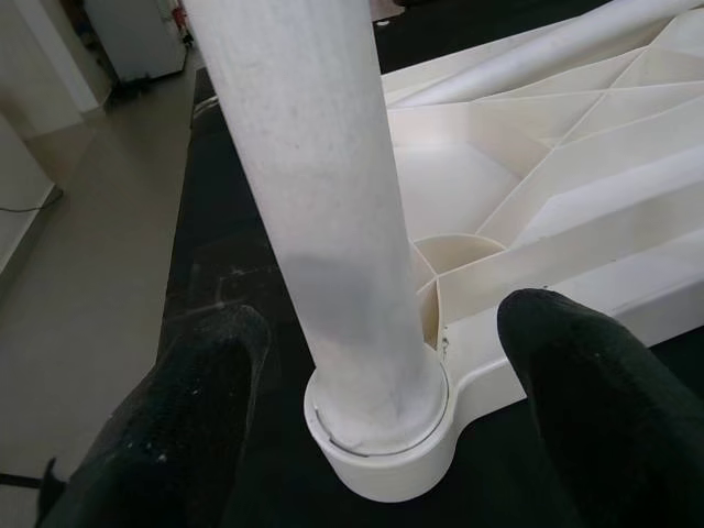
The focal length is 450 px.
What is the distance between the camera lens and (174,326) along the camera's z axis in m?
0.295

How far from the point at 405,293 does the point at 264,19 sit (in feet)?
0.260

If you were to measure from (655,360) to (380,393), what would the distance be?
0.092m

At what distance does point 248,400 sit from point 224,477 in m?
0.016

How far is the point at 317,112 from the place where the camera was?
99 millimetres

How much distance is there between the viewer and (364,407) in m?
0.151

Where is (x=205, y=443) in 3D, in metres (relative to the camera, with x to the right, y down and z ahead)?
(-0.022, 0.027, 0.066)

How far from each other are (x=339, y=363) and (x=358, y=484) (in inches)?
2.25

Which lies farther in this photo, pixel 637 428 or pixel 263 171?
pixel 263 171

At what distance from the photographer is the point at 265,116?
0.328 feet

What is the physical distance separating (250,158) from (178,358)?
55 mm

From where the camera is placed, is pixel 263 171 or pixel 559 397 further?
pixel 263 171

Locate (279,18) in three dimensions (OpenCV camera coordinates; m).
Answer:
(-0.015, -0.049, 0.089)

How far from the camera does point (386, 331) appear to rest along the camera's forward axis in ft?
0.437

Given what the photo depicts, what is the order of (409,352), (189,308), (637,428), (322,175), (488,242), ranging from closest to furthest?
1. (637,428)
2. (322,175)
3. (409,352)
4. (488,242)
5. (189,308)

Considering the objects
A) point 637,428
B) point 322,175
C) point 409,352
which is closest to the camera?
point 637,428

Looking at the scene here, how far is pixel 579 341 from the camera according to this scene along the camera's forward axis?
7.3cm

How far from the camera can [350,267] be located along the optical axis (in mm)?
118

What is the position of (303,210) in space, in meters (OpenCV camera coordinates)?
(-0.013, -0.013, 0.111)

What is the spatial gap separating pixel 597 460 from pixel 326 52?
9.0 cm

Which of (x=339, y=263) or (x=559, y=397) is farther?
(x=339, y=263)

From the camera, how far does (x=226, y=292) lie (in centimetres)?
31.2

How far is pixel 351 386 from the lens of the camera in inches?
5.79
